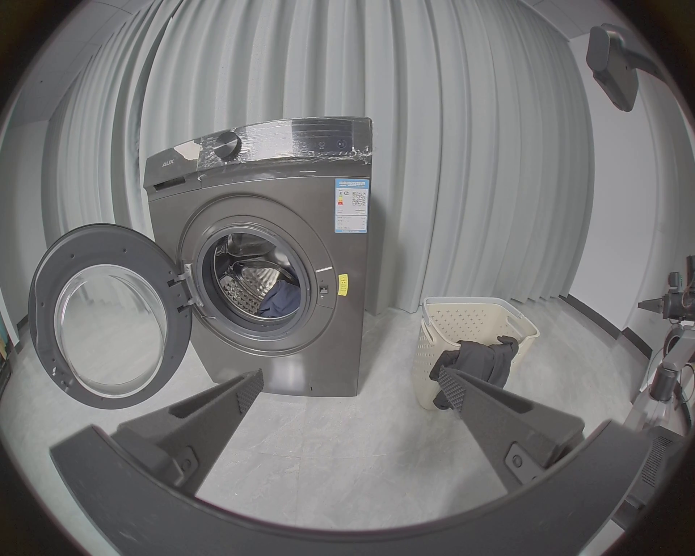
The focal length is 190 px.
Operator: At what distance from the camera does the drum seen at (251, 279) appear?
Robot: 76.3 cm
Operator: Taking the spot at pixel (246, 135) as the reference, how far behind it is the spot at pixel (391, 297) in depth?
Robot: 88.7 cm
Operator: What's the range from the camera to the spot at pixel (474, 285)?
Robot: 116.1 cm
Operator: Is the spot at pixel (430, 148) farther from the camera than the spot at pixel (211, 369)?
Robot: Yes
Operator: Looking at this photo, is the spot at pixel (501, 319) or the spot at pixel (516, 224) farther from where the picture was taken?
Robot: The spot at pixel (516, 224)
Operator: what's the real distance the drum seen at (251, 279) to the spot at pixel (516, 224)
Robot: 163.1 cm
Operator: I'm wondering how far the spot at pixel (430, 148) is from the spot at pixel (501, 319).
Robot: 85.5 cm
